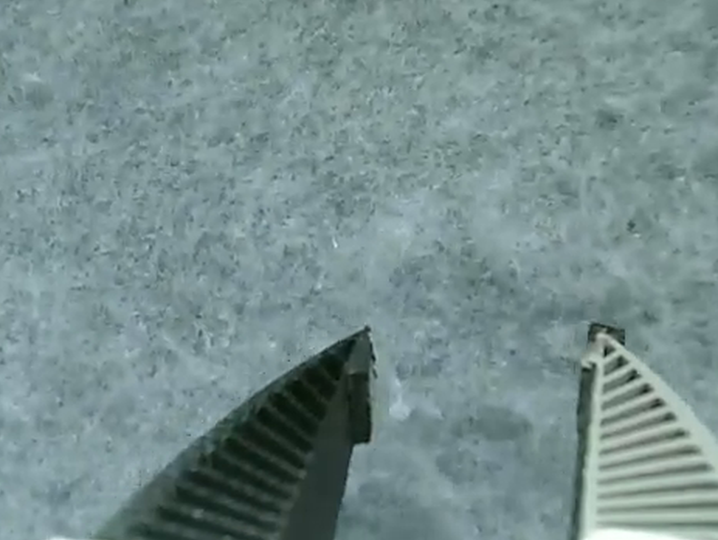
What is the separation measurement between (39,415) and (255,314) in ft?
0.193

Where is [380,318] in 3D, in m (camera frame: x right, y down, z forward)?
(0.005, 0.010, 0.149)

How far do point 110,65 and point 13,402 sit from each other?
8.8cm

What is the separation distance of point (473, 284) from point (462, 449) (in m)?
0.033

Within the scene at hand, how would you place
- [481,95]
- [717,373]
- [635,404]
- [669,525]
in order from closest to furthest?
[669,525], [635,404], [717,373], [481,95]

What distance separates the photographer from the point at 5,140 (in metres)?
0.193

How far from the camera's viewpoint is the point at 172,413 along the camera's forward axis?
15.9cm

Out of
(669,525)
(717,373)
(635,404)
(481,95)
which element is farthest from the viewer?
(481,95)

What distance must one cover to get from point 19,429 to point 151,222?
58mm

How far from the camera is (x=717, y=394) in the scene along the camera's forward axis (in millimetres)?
126

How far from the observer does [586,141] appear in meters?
0.143

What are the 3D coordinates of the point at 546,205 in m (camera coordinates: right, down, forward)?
(0.039, -0.013, 0.143)

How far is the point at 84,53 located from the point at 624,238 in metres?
0.146

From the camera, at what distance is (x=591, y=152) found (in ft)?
0.467

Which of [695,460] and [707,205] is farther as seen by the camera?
[707,205]

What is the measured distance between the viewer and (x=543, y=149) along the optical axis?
0.477ft

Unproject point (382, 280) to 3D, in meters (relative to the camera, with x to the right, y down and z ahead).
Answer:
(0.005, 0.002, 0.151)

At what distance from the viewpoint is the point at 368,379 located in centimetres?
12.2

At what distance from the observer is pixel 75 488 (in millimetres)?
163

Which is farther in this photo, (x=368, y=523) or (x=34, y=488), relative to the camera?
(x=34, y=488)

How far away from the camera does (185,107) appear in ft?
0.579

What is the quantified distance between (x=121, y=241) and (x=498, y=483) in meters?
0.105

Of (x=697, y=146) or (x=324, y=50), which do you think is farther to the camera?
(x=324, y=50)
